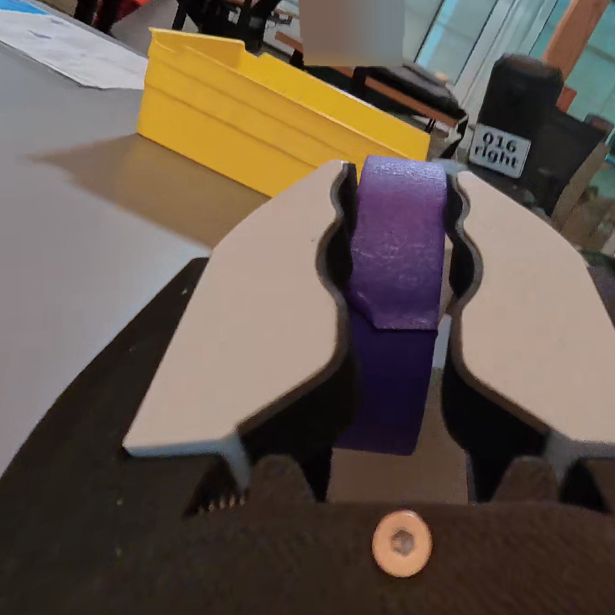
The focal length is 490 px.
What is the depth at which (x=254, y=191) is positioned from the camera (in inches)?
19.65

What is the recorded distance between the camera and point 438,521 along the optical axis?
56mm

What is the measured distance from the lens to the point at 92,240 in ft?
1.105

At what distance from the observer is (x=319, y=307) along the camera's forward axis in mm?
86

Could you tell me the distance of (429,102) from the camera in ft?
5.547

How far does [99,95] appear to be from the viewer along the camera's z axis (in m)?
0.555

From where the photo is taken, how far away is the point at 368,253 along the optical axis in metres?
0.122

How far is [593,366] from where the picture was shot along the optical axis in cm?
6.9

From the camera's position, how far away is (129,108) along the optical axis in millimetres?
552
